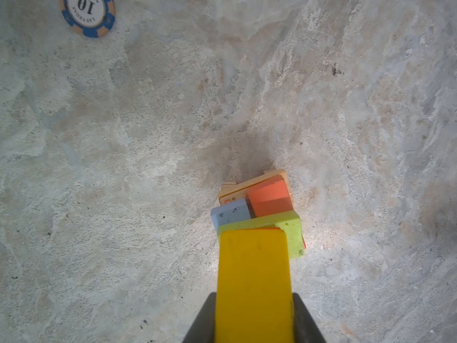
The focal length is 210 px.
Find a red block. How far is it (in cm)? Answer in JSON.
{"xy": [267, 194], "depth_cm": 15.7}
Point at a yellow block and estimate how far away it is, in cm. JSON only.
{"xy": [254, 313], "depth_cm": 7.6}
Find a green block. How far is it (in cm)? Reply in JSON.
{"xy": [285, 220], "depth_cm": 14.6}
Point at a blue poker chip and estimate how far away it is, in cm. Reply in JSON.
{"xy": [87, 7], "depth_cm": 16.5}
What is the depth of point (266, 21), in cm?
18.4
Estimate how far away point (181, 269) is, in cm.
22.6
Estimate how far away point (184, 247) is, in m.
0.221
